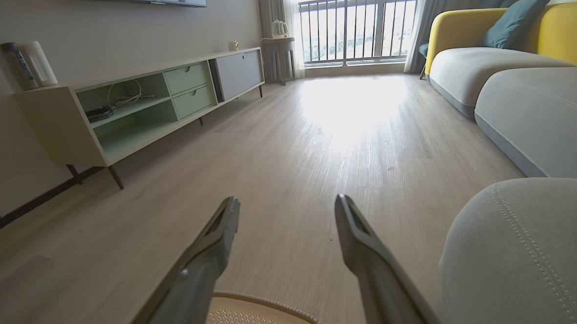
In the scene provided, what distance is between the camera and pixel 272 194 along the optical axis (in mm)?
1039

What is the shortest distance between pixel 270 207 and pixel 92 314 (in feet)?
2.030

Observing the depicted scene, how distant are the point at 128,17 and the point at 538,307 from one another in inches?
84.52

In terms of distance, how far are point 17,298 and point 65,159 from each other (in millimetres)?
708

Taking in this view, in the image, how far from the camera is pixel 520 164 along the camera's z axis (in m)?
0.957

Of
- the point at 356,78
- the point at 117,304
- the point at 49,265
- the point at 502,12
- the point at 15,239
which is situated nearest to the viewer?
the point at 117,304

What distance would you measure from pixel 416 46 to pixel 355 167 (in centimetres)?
274.7

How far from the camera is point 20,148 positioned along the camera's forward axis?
3.506 ft

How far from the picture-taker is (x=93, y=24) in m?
1.329

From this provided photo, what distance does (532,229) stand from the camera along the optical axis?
306 millimetres

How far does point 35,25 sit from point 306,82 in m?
2.673

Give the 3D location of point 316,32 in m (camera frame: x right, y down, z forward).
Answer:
(0.417, -1.913, 3.538)

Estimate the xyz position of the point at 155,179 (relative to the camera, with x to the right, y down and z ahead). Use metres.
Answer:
(-0.714, 0.095, 1.271)

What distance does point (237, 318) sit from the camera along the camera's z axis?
44.2cm

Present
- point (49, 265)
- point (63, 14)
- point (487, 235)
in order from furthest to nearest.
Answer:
point (63, 14)
point (49, 265)
point (487, 235)

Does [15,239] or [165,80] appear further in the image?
[165,80]

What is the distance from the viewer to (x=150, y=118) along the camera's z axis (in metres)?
1.567

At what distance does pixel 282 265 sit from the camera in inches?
27.88

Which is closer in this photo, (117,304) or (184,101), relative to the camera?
(117,304)

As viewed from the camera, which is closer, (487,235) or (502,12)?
(487,235)

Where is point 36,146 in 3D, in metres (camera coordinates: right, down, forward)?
(-1.253, -0.076, 1.131)

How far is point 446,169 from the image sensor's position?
107.1 centimetres

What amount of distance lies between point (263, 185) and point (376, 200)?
1.609ft
